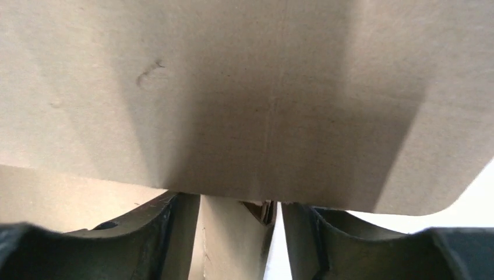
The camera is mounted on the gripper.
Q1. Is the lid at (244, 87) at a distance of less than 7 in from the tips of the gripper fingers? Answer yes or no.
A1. yes

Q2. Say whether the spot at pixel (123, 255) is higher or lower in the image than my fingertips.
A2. lower

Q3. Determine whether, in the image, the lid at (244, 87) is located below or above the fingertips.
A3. above

